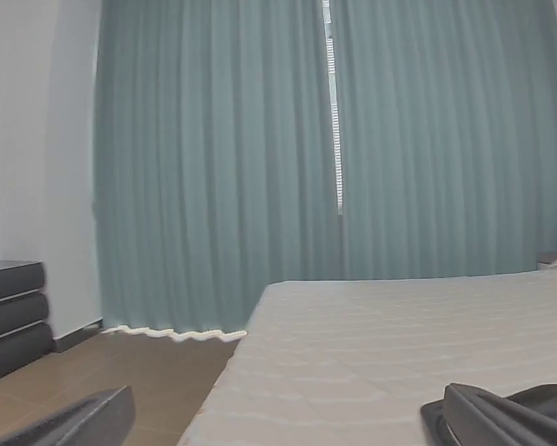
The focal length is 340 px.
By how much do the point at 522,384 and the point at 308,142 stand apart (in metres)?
1.696

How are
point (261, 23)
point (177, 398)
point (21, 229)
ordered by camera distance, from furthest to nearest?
1. point (261, 23)
2. point (21, 229)
3. point (177, 398)

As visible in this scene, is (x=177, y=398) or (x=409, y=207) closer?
(x=177, y=398)

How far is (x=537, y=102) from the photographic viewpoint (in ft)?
5.869

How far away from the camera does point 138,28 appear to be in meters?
2.106

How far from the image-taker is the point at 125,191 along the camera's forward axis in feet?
7.051

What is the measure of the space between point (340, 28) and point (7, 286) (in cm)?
242.0

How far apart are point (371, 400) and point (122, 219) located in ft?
6.715

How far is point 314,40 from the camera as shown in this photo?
1.958 meters

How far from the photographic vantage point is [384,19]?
1.894m

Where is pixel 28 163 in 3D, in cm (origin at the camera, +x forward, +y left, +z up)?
(173.4, 149.6, 36.1)

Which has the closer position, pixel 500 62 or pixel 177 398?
pixel 177 398

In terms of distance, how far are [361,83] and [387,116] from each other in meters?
0.254

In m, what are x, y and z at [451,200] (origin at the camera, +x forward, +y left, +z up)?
(1.887, -1.033, 0.134)

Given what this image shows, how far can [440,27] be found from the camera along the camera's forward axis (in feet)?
6.072

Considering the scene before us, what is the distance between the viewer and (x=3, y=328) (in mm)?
1395

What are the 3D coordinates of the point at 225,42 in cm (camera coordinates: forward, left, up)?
(203.5, 34.7, 117.1)

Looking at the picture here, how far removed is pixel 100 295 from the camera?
86.71 inches

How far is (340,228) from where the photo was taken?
1982mm

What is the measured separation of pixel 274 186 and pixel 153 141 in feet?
2.833

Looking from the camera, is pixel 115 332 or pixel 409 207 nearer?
pixel 409 207

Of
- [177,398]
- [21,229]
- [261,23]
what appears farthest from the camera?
[261,23]

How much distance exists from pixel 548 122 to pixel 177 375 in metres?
2.668
